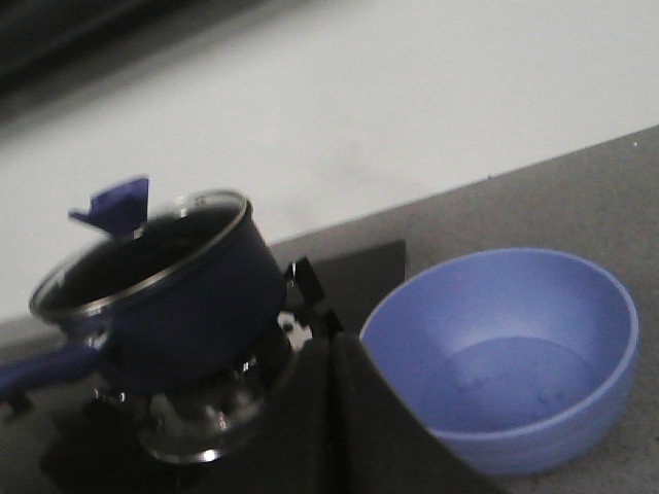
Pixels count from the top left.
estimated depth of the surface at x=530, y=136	57.9 cm
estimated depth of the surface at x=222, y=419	38.3 cm
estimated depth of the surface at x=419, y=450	6.9 cm
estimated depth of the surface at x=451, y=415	30.5 cm
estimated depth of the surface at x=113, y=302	31.3 cm
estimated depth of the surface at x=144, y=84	58.6 cm
